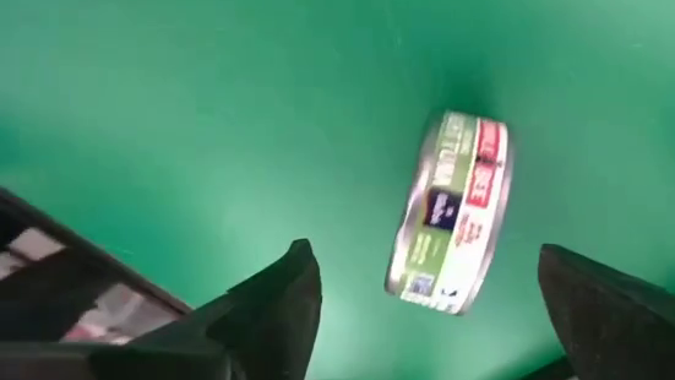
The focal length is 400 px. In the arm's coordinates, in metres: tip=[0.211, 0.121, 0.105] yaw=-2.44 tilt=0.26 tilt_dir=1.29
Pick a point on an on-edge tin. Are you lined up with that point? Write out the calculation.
On-edge tin: pixel (456, 207)
Spot straight below the gripper: (447, 197)
Error right in the picture ≈ 0.003 m
Error up in the picture ≈ -0.003 m
Picture right, in the arm's axes = (cos(yaw), sin(yaw)) = (cos(-2.44), sin(-2.44)) = (-0.764, -0.645)
Picture up, in the arm's axes = (-sin(yaw), cos(yaw)) = (0.645, -0.764)
Move = error right · picture right + error up · picture up = 0.003 · (-0.764, -0.645) + (-0.003) · (0.645, -0.764) = (-0.004, 0.000) m
Target = tip + move = (0.211, 0.121) + (-0.004, 0.000) = (0.207, 0.121) m
Length of the move = √((-0.004)² + 0.000²) = 0.004 m
Lined up (within 0.02 m)? 0.004 < 0.02, so yes
